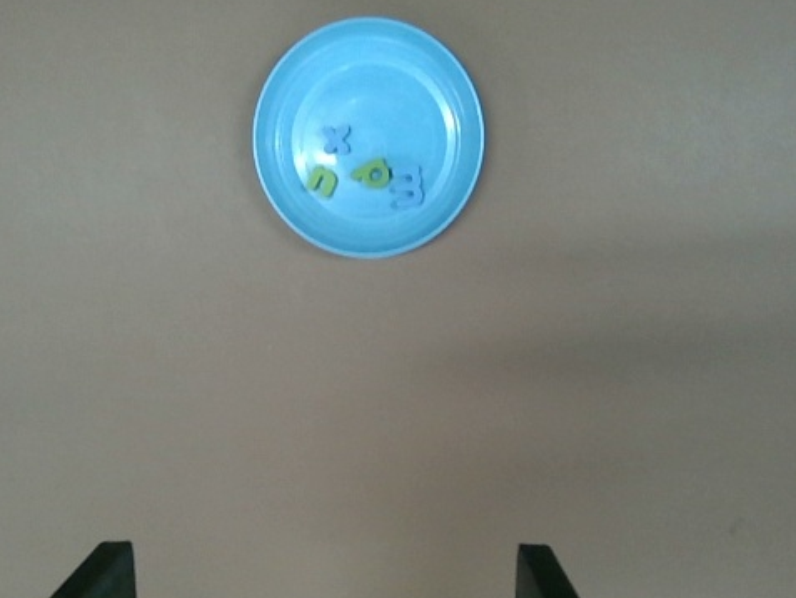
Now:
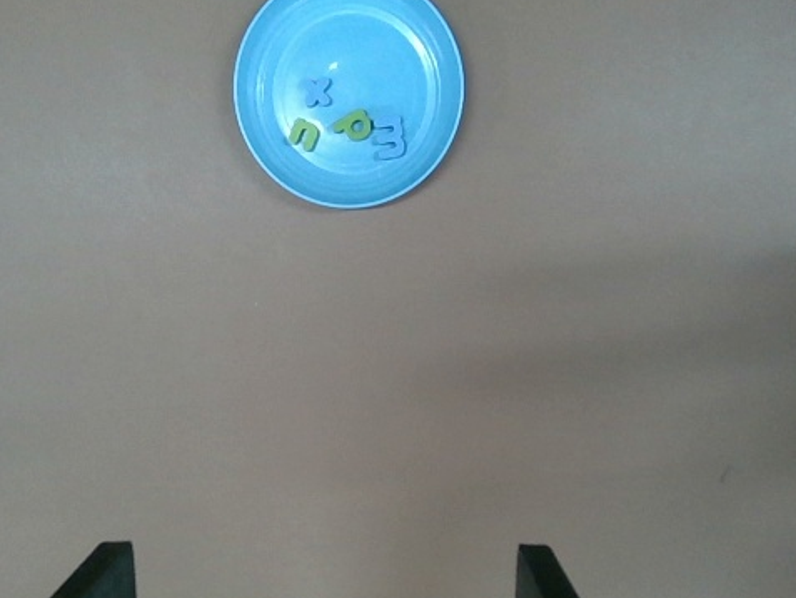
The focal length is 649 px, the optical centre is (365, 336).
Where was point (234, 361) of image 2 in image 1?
[246, 404]
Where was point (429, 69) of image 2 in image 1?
[449, 120]
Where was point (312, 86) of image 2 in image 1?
[332, 133]
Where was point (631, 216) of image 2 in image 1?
[648, 269]
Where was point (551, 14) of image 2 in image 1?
[573, 67]
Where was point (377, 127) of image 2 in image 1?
[396, 176]
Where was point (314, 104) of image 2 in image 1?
[333, 151]
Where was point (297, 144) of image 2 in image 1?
[315, 191]
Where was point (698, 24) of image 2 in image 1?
[721, 80]
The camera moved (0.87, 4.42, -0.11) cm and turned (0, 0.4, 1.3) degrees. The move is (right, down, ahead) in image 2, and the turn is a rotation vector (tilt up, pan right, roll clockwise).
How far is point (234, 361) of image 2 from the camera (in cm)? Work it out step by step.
Same point in image 1: (246, 404)
Lens distortion: small
With the camera's turn undone = (246, 404) rotated by (0, -0.4, -1.3) degrees = (243, 407)
Shift in y = 407 - 361 = 46 px
Pixels from centre = 407 - 336 = 71 px
Depth = (focal length * move down - pixels from centre * move ahead) / shift = (649 * 4.42 - 71 * (-0.11)) / 46 = (2868.58 - (-7.81)) / 46 = 2876.39 / 46 = 62.5 cm
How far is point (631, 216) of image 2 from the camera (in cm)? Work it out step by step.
Same point in image 1: (648, 269)
Lens distortion: small
With the camera's turn undone = (648, 269) rotated by (0, -0.4, -1.3) degrees = (641, 263)
Shift in y = 263 - 216 = 47 px
Pixels from centre = 263 - 336 = -73 px
Depth = (focal length * move down - pixels from centre * move ahead) / shift = (649 * 4.42 - (-73) * (-0.11)) / 47 = (2868.58 - 8.03) / 47 = 2860.55 / 47 = 60.9 cm
